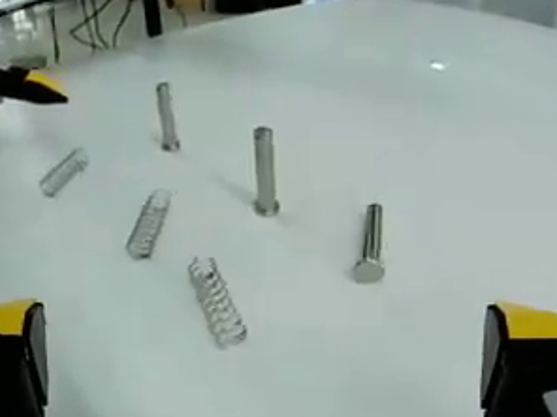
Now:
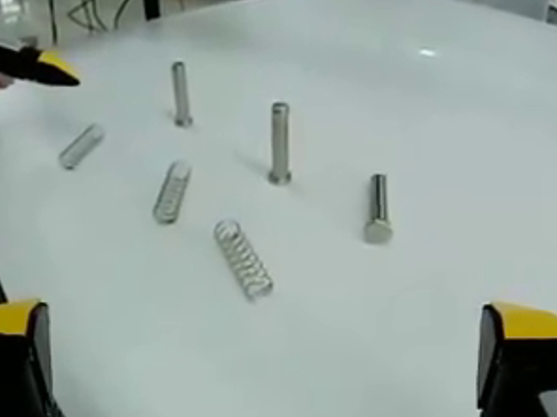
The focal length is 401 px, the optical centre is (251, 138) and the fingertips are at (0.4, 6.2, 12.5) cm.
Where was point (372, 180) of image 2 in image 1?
[368, 210]
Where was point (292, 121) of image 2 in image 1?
[284, 143]
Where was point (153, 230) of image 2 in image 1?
[127, 265]
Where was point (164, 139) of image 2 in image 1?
[149, 165]
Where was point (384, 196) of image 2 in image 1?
[379, 230]
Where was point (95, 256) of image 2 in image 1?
[70, 287]
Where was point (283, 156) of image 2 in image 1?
[268, 185]
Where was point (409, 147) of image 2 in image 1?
[411, 166]
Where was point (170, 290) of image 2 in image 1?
[142, 327]
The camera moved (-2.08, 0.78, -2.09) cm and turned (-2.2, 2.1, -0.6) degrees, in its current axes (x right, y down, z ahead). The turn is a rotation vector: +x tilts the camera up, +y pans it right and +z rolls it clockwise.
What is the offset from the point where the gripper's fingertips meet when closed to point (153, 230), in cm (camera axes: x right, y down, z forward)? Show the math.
Match in image 1: (127, 265)
Lens distortion: too large to triangulate
Depth by eye ≈ 24.4 cm
Right of the camera ≈ -6.2 cm
Down from the camera ≈ 5.9 cm
Offset = (right, down, depth) − fingertips = (-6.2, 5.9, 24.4) − (0.4, 6.2, 12.5) = (-6.6, -0.3, 11.9) cm
If I closed now, would that point be between the fingertips? no
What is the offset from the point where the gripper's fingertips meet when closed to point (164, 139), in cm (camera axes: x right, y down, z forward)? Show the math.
Match in image 1: (149, 165)
Lens distortion: small
With the camera's turn undone = (149, 165) rotated by (2.2, -2.1, 0.6) degrees = (133, 149)
Parallax in x = 133 − 164 = -31 px
Pixels from centre = 133 − 251 = -118 px
Depth = (focal length × move right − pixels from centre × move ahead) ÷ parallax = (401 × (-2.08) − (-118) × (-2.09)) ÷ (-31) = (-834.08 − 246.62) ÷ (-31) = -1080.7 ÷ (-31) = 34.9 cm
Right of the camera = (x − centre x) × depth ÷ focal length = (164 − 251) × 34.9 ÷ 401 = -7.6 cm
Down from the camera = (y − centre y) × depth ÷ focal length = (139 − 138) × 34.9 ÷ 401 = 0.1 cm
Offset = (right, down, depth) − fingertips = (-7.6, 0.1, 34.9) − (0.4, 6.2, 12.5) = (-8.0, -6.1, 22.4) cm
If I closed now, would that point be between the fingertips? no
